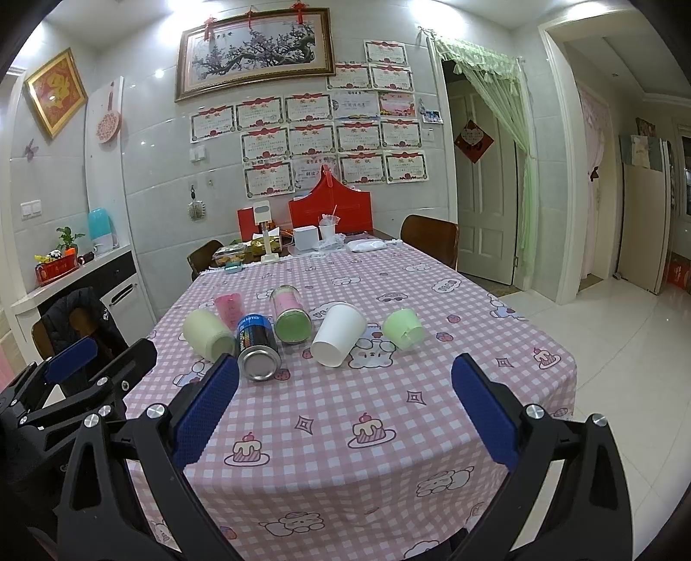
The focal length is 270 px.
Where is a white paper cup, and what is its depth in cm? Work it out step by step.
Pixel: (344, 324)
Edges: (324, 365), (353, 306)
Size in the image = √((353 - 324)² + (365 - 306)²) = 66 px
True size ≈ 10.5 cm
Distance from the camera = focal length × true size / size in the image = 270 × 10.5 / 66 = 43.0 cm
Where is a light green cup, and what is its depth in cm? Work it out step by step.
Pixel: (401, 326)
Edges: (393, 312), (412, 346)
Size in the image = √((412 - 393)² + (346 - 312)²) = 39 px
True size ≈ 6.2 cm
Distance from the camera = focal length × true size / size in the image = 270 × 6.2 / 39 = 42.9 cm
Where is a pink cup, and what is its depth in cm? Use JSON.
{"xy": [229, 304], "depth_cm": 50.5}
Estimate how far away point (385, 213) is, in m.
1.587
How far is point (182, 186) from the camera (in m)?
1.278
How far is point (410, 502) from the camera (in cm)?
23.4
